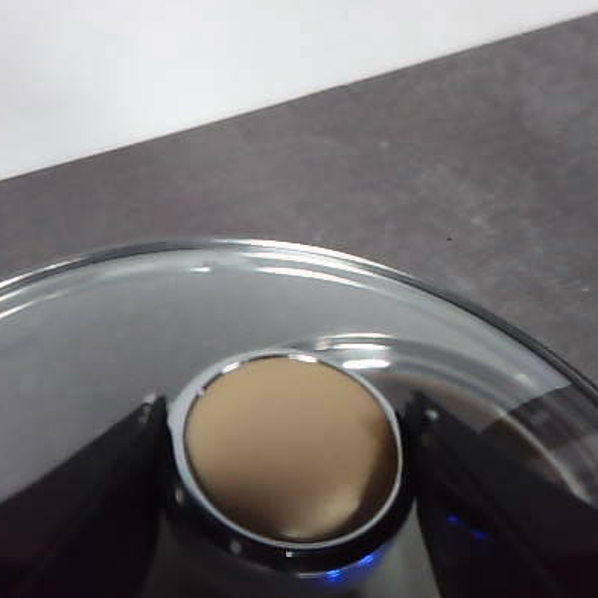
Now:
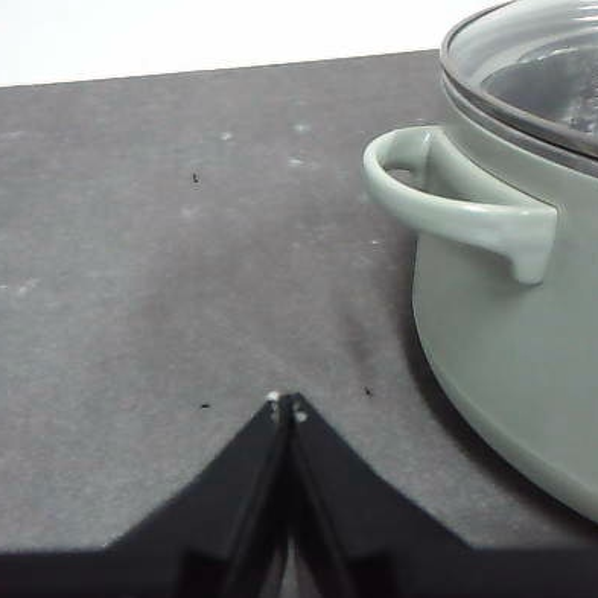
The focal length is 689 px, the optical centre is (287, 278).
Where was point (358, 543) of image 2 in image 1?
on the gripper
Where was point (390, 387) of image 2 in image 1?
out of view
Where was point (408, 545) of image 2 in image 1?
on the gripper
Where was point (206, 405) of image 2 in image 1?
out of view
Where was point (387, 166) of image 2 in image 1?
out of view
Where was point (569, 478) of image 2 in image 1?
out of view
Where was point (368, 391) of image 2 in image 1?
out of view
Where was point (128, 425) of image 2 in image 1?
out of view
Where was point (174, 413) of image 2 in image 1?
out of view
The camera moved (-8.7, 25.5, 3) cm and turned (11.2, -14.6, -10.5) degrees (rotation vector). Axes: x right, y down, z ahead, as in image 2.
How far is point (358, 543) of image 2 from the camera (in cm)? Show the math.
Match in image 1: it moves with the camera, so can't triangulate
Depth ≈ 7.9 cm
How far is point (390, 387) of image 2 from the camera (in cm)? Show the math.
Match in image 1: out of view, so can't triangulate
Depth ≈ 31.4 cm
